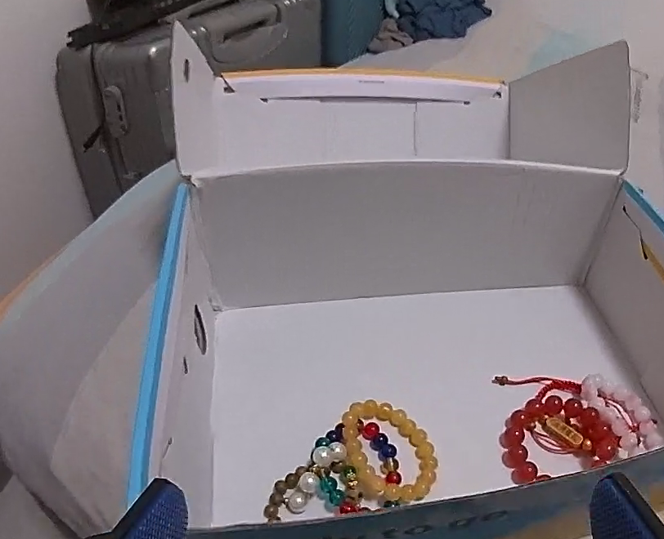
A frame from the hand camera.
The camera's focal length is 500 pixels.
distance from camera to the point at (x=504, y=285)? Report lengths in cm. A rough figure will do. 42 centimetres
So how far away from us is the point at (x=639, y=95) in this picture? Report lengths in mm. 890 millimetres
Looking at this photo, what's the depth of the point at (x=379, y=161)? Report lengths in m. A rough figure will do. 0.34 metres
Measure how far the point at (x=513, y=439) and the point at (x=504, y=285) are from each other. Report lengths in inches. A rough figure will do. 6 inches
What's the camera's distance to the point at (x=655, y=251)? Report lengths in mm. 320 millimetres
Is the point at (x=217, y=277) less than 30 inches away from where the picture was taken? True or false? true
